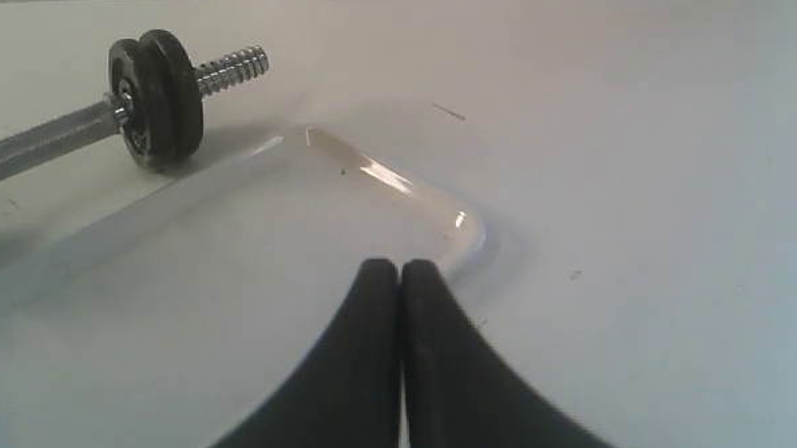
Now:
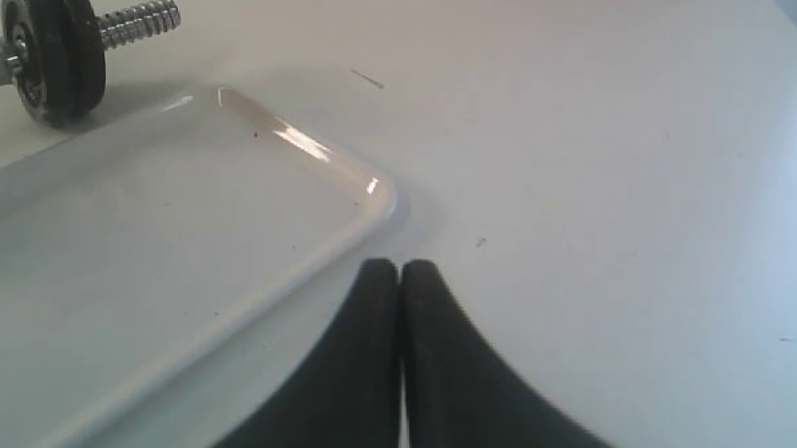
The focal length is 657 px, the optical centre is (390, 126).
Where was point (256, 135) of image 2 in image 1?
[343, 172]
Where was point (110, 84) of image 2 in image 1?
[207, 130]
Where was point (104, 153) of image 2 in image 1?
[204, 195]
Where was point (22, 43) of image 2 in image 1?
[127, 96]
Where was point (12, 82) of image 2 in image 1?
[120, 132]
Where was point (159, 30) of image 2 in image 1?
[250, 76]
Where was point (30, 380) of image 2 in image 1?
[145, 416]
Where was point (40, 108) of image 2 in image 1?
[145, 156]
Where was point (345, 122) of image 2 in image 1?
[429, 156]
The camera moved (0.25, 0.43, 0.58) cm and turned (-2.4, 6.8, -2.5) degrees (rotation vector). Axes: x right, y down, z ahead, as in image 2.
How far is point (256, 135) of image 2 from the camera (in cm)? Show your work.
Match in image 1: (343, 172)
Lens distortion: small
With the camera's turn undone = (343, 172) rotated by (2.4, -6.8, 2.5) degrees = (262, 141)
Disparity in x = 262 - 256 = 6 px, too small to triangulate
Depth ≈ 44.0 cm
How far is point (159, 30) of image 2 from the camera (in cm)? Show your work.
Match in image 1: (250, 76)
Lens distortion: small
With the camera's turn undone = (250, 76) rotated by (2.4, -6.8, 2.5) degrees = (168, 38)
Disparity in x = 168 - 159 = 9 px, too small to triangulate
Depth ≈ 49.3 cm
